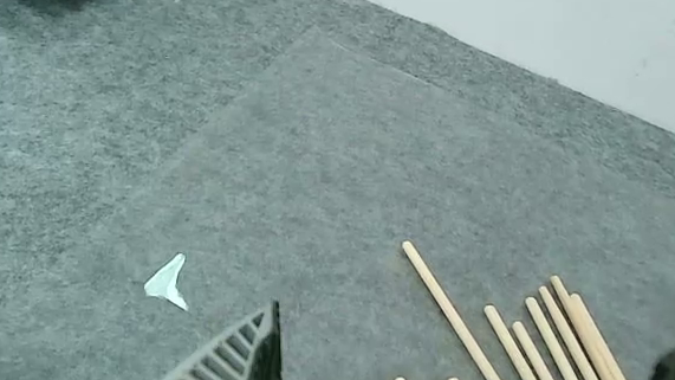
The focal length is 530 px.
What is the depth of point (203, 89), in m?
0.34
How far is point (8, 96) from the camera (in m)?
0.30
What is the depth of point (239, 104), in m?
0.34
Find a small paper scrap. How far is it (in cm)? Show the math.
Pixel: (168, 282)
Opposite edges: (144, 283), (177, 282)
Size in pixels = sqrt((177 - 144)^2 + (283 - 282)^2) = 33 px
Real size: about 1.5 cm
Distance = focal length * real size / size in pixels = 530 * 1.5 / 33 = 24.1 cm
